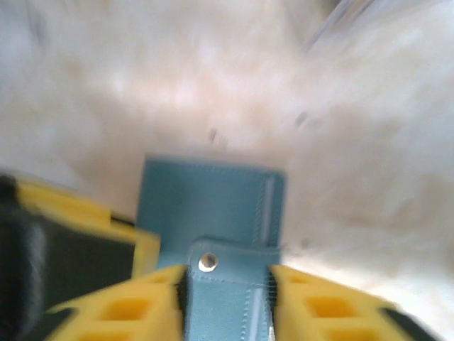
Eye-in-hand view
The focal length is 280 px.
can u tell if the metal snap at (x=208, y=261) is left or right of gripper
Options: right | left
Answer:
left
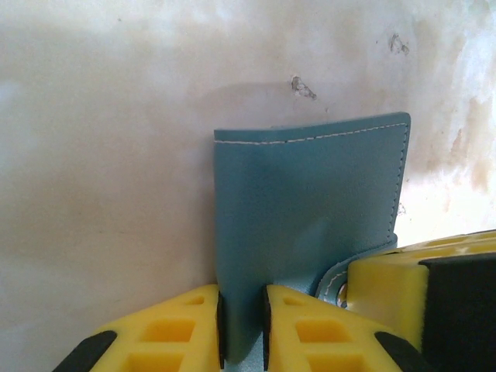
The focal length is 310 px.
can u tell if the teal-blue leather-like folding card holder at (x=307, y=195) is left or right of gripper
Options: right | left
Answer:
right
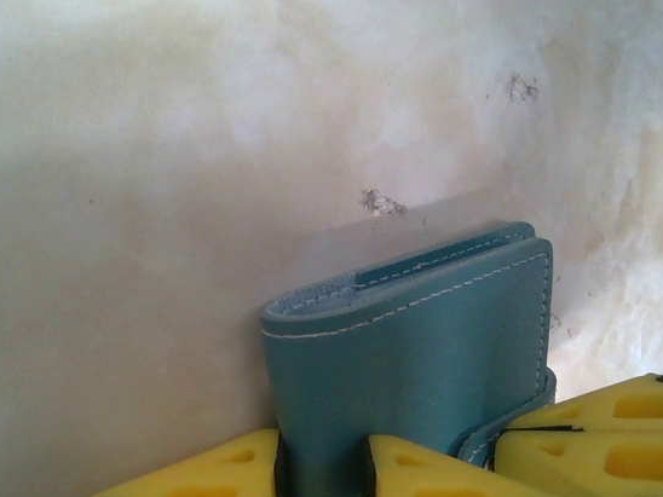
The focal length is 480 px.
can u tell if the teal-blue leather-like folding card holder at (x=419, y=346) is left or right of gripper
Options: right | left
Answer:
right
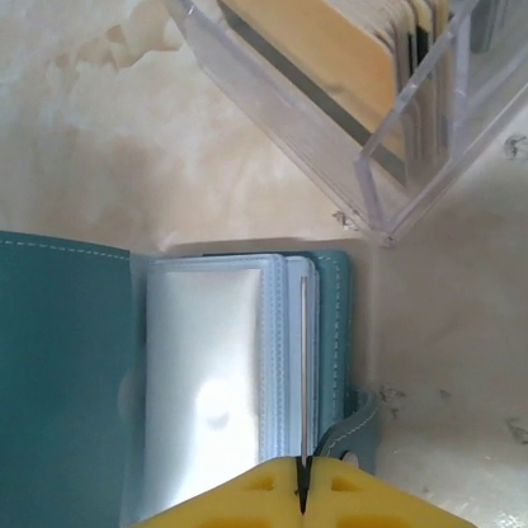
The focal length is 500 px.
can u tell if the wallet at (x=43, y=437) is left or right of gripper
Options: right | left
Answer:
left
